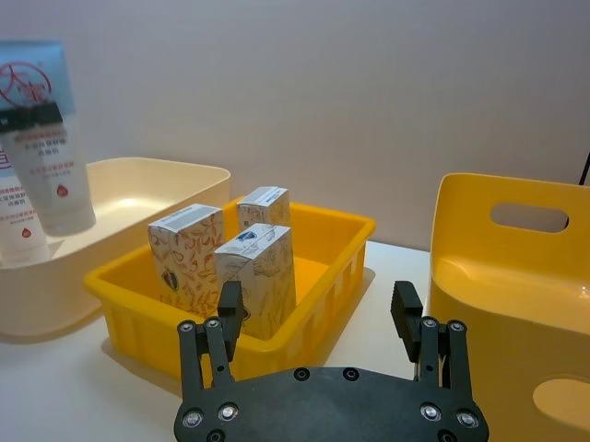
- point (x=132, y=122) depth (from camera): 624 mm
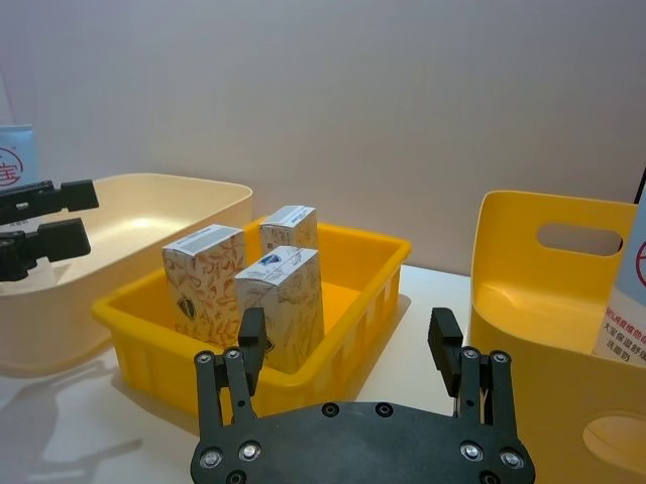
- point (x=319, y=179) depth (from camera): 533 mm
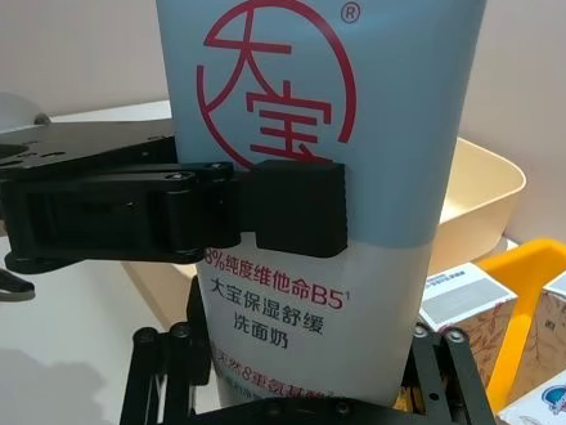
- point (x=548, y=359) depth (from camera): 296 mm
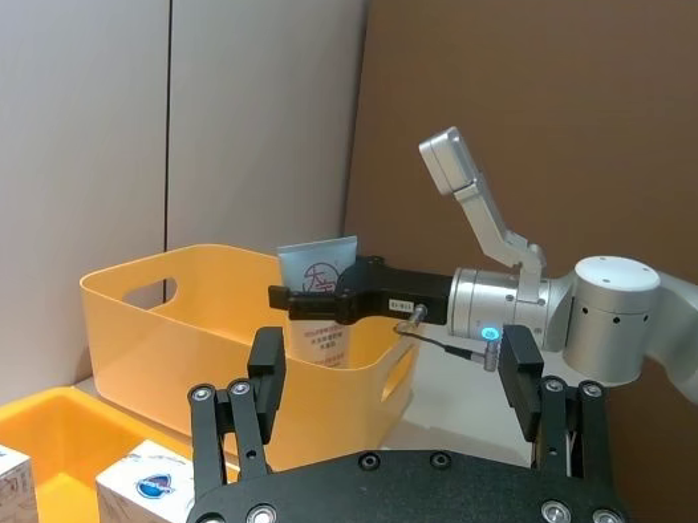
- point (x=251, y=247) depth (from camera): 767 mm
